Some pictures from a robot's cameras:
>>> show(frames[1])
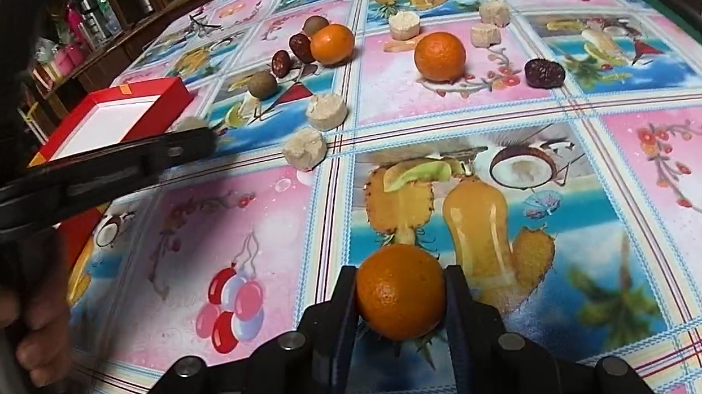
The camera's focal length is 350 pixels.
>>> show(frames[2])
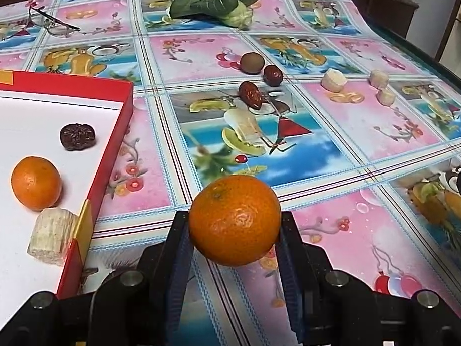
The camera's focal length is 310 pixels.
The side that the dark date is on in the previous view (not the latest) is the right.
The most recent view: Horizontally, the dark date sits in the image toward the left.
